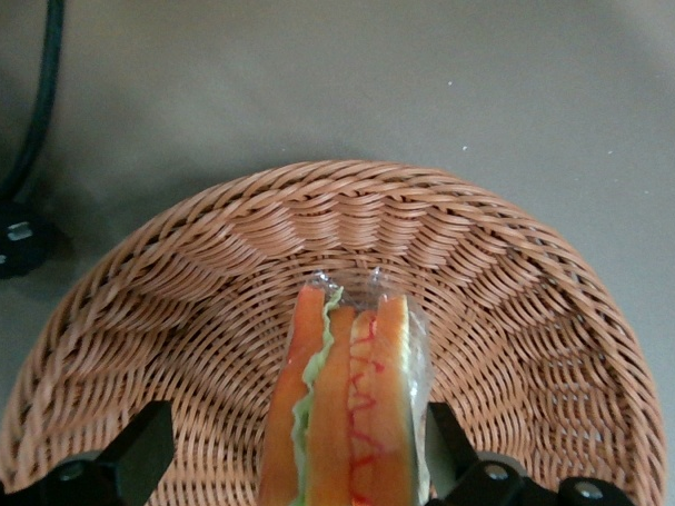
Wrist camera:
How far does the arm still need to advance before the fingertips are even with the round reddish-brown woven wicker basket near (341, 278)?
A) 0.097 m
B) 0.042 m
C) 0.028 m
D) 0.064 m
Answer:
D
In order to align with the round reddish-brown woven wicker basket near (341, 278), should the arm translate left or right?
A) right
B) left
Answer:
A
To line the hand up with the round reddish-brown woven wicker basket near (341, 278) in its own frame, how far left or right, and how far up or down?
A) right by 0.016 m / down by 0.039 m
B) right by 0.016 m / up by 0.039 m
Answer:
B
